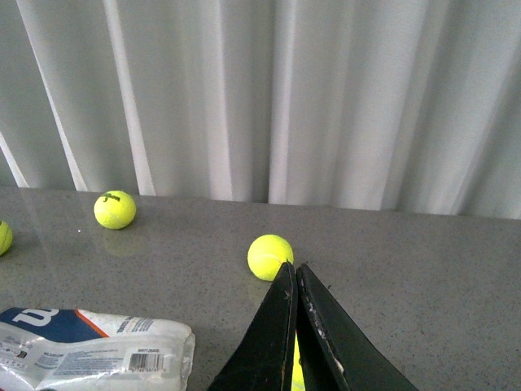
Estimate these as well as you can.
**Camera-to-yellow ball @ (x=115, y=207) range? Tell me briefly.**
The yellow ball @ (x=115, y=207) sits about 0.555m away.

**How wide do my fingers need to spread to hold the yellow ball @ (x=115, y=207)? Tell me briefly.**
The yellow ball @ (x=115, y=207): about 0.068m.

